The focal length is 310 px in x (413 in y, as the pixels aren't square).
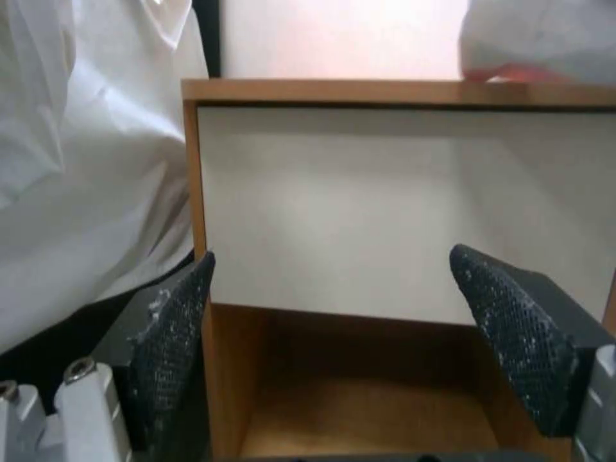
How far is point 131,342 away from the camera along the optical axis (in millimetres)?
82

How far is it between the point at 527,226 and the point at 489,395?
1.017 feet

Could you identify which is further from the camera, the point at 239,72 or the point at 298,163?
the point at 239,72

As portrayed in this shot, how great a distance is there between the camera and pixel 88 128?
25.4 cm

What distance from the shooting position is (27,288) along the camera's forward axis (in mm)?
211

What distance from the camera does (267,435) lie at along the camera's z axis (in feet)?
1.56

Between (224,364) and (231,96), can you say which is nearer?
(231,96)

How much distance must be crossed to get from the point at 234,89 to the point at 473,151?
0.666 feet

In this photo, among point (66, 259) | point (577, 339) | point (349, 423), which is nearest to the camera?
point (577, 339)

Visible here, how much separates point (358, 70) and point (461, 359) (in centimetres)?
45.0

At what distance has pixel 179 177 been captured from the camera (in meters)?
0.39

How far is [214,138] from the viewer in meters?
0.28

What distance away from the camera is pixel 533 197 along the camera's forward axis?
0.868ft

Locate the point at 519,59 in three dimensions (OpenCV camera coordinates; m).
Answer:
(0.151, -0.095, 0.220)

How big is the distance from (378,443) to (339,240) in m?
0.30

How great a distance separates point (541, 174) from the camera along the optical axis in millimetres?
259

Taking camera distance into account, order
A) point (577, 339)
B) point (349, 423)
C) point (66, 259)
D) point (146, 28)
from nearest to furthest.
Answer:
point (577, 339), point (66, 259), point (146, 28), point (349, 423)

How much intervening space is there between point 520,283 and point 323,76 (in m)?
0.52

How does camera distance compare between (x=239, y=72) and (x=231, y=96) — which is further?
(x=239, y=72)

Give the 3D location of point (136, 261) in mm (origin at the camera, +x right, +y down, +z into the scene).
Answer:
(-170, 19, 311)

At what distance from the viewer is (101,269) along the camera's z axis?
0.875 feet

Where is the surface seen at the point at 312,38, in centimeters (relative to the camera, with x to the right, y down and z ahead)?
(1.0, -26.1, 54.9)

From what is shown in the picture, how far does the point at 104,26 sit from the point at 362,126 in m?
0.25
